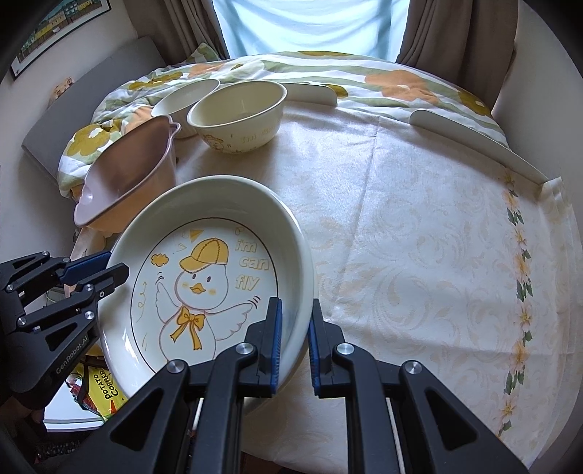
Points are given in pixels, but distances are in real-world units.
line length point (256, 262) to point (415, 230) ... 13.8 cm.
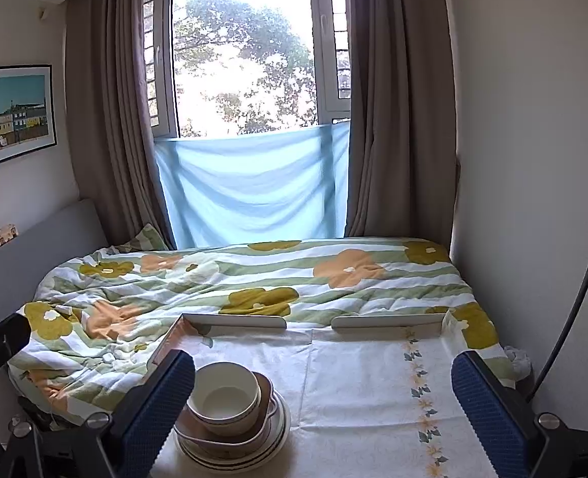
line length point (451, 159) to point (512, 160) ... 49.7 cm.
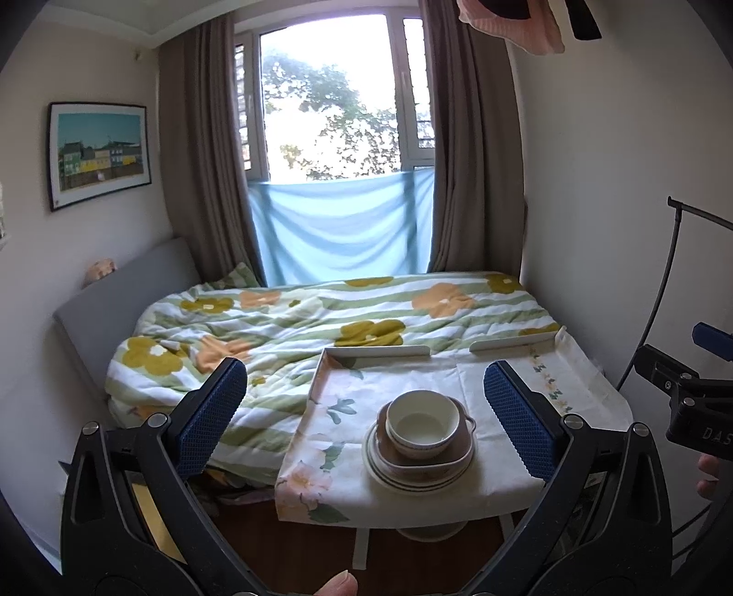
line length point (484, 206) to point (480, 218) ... 7.8 cm.
